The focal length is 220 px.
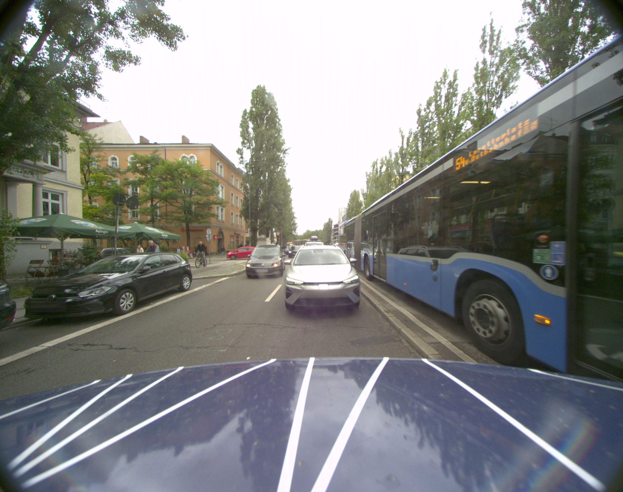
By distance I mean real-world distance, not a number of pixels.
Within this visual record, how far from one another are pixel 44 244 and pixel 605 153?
64.3 feet

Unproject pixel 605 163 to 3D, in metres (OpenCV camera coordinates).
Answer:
(3.82, -1.10, 2.85)

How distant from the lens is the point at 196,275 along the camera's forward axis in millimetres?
12242

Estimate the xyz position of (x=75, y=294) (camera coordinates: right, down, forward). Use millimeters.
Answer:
(-4959, 964, 4581)

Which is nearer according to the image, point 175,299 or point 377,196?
point 175,299

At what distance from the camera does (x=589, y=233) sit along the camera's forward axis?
308 centimetres

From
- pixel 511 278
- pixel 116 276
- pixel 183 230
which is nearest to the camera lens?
pixel 511 278

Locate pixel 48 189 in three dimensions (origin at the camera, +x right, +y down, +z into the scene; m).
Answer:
(-15.97, -3.57, 13.23)

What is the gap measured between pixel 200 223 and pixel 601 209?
109 feet

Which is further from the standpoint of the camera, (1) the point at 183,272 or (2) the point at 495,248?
(1) the point at 183,272

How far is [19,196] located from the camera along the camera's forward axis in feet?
39.0

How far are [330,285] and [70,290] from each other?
5.47m

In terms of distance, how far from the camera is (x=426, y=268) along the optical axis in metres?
3.81

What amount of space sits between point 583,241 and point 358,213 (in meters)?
78.6

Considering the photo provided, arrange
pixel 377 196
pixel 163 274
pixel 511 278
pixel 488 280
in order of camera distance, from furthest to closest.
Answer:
pixel 377 196, pixel 163 274, pixel 488 280, pixel 511 278

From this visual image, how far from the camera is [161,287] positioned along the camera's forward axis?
6389mm

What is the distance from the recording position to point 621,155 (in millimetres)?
2319

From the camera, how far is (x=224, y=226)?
37551 mm

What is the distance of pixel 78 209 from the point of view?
14888 mm

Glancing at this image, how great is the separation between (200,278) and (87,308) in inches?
271

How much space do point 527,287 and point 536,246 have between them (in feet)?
1.29

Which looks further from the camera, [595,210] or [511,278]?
[595,210]

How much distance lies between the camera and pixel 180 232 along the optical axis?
110 feet
